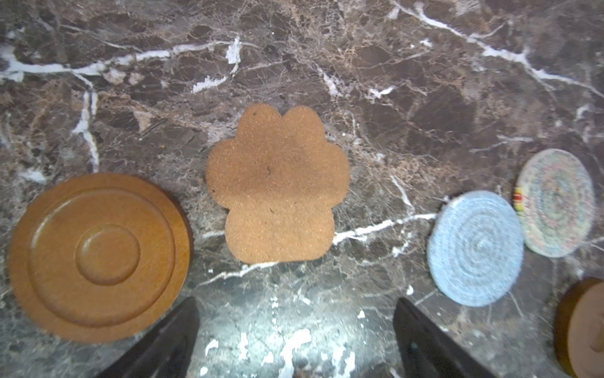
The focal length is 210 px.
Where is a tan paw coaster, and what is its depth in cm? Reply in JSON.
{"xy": [277, 175], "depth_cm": 17.3}
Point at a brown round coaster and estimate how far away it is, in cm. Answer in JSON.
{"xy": [101, 244], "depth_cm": 14.9}
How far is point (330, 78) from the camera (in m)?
0.188
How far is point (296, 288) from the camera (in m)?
0.181
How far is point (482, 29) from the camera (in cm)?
21.7
